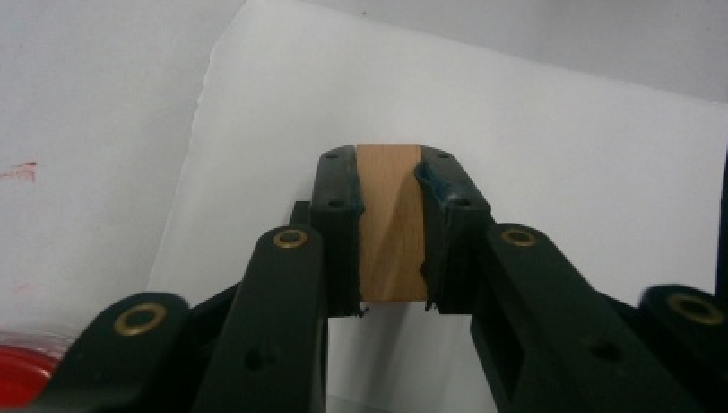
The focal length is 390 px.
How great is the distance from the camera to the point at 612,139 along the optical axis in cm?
11.7

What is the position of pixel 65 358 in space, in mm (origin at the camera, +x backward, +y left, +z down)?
(-53, 41, 21)

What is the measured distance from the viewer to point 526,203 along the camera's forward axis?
4.41 inches

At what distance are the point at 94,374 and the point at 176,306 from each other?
15 millimetres

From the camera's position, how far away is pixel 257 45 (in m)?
0.120

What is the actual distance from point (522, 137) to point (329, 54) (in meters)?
0.064

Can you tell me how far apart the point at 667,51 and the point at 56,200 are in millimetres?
191

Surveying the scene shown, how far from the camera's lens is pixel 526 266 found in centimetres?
6.9

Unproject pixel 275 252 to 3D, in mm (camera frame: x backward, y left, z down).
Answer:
(-73, 17, 9)

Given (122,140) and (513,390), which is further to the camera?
(122,140)

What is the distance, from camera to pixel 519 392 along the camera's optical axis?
0.208 ft

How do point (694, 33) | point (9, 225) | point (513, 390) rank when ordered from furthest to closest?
point (694, 33), point (9, 225), point (513, 390)

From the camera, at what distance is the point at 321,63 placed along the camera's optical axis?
0.119 meters

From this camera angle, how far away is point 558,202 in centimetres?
11.3

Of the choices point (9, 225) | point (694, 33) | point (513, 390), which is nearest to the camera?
point (513, 390)

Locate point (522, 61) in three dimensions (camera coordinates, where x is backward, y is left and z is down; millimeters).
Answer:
(-122, -50, -45)

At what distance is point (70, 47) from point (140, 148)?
0.134 ft

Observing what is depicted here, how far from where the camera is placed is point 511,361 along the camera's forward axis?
0.233ft

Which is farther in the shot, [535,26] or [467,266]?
[535,26]

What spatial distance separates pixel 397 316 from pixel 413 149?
0.044 metres

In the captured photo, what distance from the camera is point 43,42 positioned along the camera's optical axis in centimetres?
11.8

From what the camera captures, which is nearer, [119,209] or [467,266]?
[467,266]

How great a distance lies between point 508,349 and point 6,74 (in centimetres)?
15.5
